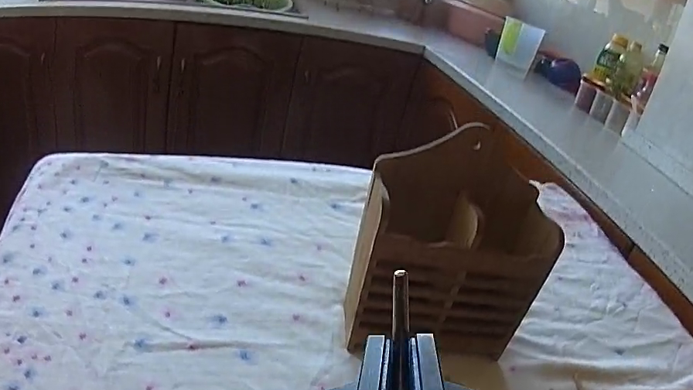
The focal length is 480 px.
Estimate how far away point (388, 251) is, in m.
0.331
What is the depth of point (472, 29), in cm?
162.8
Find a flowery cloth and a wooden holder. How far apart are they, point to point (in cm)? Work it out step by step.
Flowery cloth: at (124, 308), depth ≈ 34.3 cm
Wooden holder: at (453, 254), depth ≈ 34.1 cm
Offset across the image ≈ 26.7 cm
Depth offset = 34.3 − 34.1 = 0.2 cm
Straight-line distance = √(offset across the image² + depth offset²) = √(26.7² + 0.2²) = 26.7 cm
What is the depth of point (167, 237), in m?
0.431
